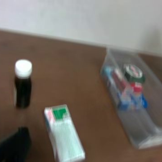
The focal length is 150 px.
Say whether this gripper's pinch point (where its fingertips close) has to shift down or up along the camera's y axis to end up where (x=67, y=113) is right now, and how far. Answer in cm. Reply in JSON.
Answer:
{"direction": "down", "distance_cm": 4.0}

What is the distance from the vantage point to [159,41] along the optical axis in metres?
0.78

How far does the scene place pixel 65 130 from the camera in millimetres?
301

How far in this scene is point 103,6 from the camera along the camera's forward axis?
1.927ft

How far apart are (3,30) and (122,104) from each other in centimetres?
50.9

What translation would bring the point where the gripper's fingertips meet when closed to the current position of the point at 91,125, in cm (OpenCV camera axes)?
(1.7, 7.8, 26.9)

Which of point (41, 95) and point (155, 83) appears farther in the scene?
point (155, 83)

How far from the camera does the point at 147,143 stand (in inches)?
13.04

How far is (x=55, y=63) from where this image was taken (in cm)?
51.5

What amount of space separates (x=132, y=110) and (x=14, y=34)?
50.6cm

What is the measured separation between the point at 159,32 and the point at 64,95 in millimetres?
631

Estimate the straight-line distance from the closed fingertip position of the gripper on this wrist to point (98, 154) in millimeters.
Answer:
254

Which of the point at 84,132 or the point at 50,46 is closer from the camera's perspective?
the point at 84,132

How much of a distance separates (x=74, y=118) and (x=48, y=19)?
0.41m

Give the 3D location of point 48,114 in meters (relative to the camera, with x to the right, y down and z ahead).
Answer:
(-0.068, 0.071, 0.323)

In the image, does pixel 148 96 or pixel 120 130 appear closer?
pixel 120 130

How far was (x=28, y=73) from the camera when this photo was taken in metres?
0.29

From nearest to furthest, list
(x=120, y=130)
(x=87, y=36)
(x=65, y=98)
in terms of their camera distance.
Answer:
(x=120, y=130) → (x=65, y=98) → (x=87, y=36)

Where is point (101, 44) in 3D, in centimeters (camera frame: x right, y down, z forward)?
(9.9, -17.8, 71.2)

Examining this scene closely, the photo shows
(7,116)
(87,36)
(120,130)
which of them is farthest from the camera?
(87,36)

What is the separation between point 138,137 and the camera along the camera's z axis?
1.115 ft

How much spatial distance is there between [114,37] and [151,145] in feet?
1.67

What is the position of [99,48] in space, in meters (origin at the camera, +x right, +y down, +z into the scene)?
(0.090, -0.153, 0.691)

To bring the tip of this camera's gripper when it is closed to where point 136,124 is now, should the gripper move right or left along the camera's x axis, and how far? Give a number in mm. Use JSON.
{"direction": "right", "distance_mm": 127}

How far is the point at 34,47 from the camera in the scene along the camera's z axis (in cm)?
54.7

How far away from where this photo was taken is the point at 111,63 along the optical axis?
1.519 feet

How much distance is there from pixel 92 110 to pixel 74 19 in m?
0.39
